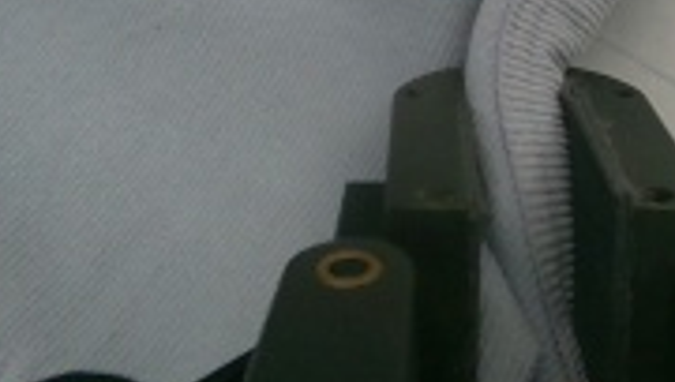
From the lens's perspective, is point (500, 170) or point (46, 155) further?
point (46, 155)

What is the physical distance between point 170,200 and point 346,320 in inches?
2.18

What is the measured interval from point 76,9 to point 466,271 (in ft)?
0.295

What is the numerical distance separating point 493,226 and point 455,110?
14mm

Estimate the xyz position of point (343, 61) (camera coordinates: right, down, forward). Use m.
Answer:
(0.001, -0.019, 0.119)

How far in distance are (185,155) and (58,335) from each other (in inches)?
1.09

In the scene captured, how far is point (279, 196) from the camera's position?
0.111 meters

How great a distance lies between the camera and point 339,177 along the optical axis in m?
0.110

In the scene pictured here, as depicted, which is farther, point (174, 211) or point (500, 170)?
point (174, 211)

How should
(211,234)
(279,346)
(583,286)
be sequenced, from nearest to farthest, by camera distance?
(279,346) → (583,286) → (211,234)

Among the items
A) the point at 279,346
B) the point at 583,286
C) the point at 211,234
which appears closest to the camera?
the point at 279,346

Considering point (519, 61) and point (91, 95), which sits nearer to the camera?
point (519, 61)

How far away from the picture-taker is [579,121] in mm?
86

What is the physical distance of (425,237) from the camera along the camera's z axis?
75 millimetres

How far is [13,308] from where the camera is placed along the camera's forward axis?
4.45 inches

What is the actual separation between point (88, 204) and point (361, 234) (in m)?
0.051

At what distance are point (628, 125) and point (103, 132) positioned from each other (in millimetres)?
75

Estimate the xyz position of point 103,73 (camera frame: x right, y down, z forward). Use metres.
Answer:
(-0.035, -0.018, 0.128)

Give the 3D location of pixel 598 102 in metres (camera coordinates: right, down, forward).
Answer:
(0.029, -0.010, 0.089)

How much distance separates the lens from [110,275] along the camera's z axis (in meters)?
0.111

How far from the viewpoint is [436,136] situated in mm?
87

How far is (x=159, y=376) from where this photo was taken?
0.104m

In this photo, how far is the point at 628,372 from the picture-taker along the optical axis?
0.243 feet
